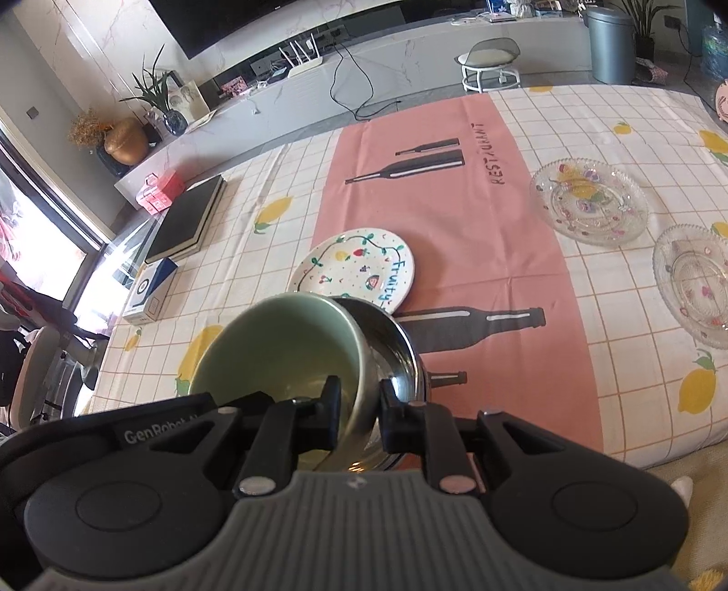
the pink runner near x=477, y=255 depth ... 32 cm
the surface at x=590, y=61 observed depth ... 105 cm
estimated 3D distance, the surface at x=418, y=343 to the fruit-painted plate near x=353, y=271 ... 11 cm
